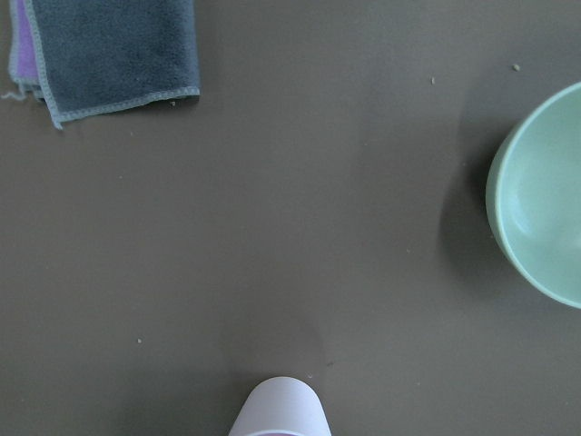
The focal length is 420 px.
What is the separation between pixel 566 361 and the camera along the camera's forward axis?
30.0cm

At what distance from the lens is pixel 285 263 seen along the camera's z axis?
29.7 cm

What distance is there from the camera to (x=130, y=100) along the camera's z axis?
278 millimetres

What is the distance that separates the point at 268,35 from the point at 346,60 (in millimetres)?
54

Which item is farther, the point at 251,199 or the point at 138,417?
the point at 138,417

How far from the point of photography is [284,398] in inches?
10.36

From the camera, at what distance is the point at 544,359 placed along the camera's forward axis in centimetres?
30.0

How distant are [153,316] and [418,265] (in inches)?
7.61

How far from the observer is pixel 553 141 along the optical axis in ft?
0.865

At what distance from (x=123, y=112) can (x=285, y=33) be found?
122 millimetres

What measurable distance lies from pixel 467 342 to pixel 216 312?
0.181 meters

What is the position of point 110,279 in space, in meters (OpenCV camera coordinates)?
(-0.130, 0.045, 0.302)

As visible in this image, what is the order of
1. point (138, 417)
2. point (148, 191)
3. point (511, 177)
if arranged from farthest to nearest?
point (138, 417) > point (148, 191) > point (511, 177)

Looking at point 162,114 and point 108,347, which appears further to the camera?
point 108,347

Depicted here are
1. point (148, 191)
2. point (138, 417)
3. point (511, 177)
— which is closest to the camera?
point (511, 177)

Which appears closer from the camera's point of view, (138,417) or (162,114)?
(162,114)

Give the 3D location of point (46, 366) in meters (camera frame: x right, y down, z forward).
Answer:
(-0.182, 0.112, 0.312)

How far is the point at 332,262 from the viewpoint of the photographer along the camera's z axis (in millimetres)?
296

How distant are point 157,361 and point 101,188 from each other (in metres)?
0.132

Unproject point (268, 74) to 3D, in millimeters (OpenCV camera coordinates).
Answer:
(-16, -95, 281)

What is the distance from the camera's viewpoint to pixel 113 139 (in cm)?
29.0

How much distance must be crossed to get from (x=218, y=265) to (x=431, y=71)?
0.645ft

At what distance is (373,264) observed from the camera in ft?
0.969
